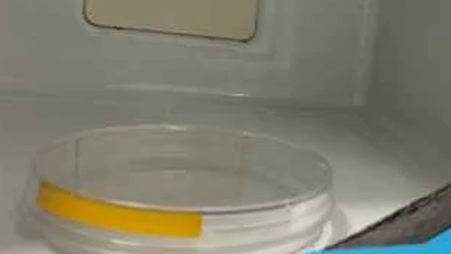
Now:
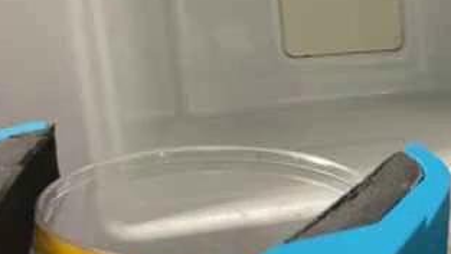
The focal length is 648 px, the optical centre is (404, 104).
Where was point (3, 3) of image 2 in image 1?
out of view
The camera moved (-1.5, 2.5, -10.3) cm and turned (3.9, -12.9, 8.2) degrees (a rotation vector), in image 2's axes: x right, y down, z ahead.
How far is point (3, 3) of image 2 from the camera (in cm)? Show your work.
Same point in image 1: out of view, so can't triangulate
Depth by eye ~ 23.7 cm
